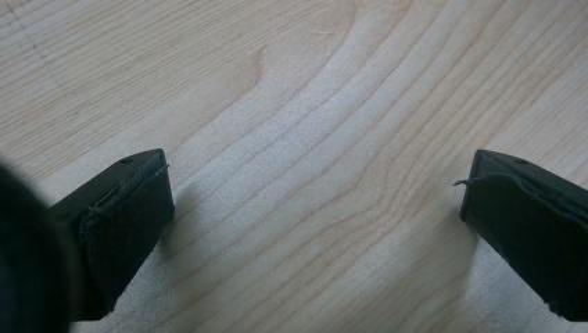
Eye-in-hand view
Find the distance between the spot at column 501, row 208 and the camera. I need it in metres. 0.072 metres
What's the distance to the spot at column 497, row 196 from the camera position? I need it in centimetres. 7.4 centimetres
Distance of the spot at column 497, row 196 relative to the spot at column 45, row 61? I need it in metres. 0.164 metres
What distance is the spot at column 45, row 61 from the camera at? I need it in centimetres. 12.0 centimetres
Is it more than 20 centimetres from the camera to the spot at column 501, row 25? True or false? false
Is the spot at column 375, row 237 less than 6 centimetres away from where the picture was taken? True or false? false
